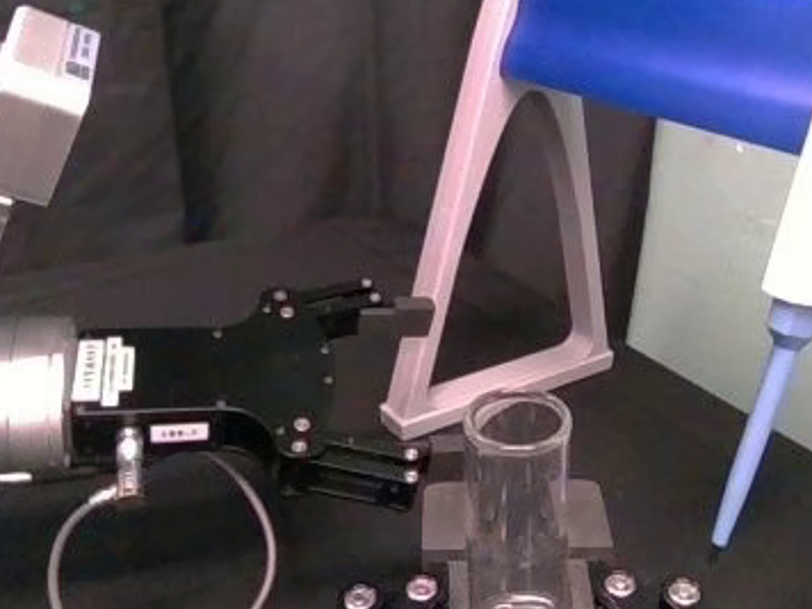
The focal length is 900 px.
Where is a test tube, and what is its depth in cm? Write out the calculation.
Position in the image: (518, 432)
Endpoints: (469, 543), (567, 542)
Size in the image = √((567 − 469)² + (543 − 542)²) = 98 px
Real size ≈ 1.5 cm
Depth = focal length × real size ÷ size in the image = 900 × 1.5 ÷ 98 = 13.8 cm
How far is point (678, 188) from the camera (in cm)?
98.8
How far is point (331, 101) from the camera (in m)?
0.831
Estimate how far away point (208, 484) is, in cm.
47.6
